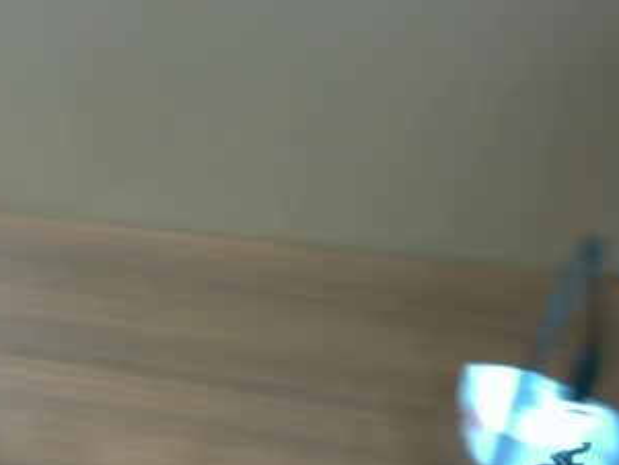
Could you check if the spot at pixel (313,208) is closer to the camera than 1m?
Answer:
yes
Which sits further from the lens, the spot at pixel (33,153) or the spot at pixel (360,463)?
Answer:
the spot at pixel (33,153)
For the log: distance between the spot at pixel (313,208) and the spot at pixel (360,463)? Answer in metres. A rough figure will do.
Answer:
0.30m
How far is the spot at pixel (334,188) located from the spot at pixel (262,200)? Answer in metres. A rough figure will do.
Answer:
0.07m
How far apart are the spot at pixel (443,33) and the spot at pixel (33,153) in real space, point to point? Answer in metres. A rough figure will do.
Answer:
0.38m
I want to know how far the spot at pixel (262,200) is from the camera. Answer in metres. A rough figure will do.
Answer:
0.63m
